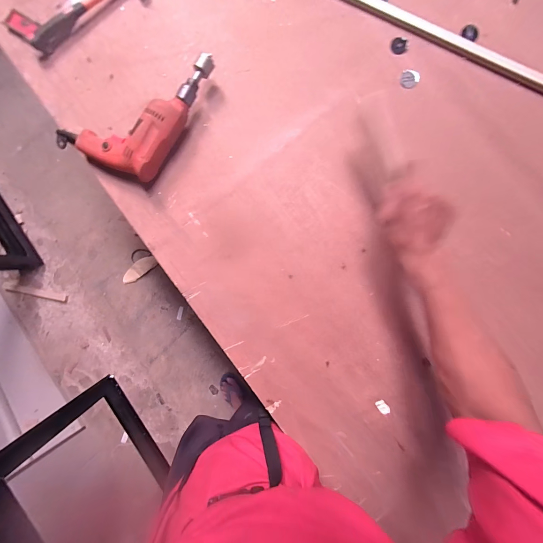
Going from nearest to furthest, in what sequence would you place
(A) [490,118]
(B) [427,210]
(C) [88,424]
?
(B) [427,210]
(A) [490,118]
(C) [88,424]

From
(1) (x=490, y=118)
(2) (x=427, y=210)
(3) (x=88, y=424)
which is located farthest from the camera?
(3) (x=88, y=424)

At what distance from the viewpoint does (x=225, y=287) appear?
1.803 feet

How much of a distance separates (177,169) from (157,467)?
827mm

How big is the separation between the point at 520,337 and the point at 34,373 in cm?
200.5

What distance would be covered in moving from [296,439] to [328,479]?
0.09 m

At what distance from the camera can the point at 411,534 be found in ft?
1.58

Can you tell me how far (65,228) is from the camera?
1454 mm

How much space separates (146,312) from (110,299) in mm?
209

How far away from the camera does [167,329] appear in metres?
1.39

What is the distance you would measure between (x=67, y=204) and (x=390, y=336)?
5.535ft

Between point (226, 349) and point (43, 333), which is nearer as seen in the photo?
point (226, 349)

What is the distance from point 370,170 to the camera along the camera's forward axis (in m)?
0.53

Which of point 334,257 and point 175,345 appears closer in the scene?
point 334,257

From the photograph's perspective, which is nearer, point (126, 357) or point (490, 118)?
point (490, 118)

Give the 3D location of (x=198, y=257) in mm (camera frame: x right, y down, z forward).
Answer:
(-151, -30, 552)

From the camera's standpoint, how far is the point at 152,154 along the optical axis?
51.1cm

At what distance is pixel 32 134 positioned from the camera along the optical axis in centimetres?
145.5

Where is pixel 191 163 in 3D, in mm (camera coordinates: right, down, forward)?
(-167, -222, 557)

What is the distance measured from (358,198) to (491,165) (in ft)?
0.81

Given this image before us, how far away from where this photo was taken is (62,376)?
1.39m

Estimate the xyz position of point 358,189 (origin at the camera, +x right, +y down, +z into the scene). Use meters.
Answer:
(0.169, -0.162, 0.530)

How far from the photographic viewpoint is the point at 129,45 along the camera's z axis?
0.57 meters
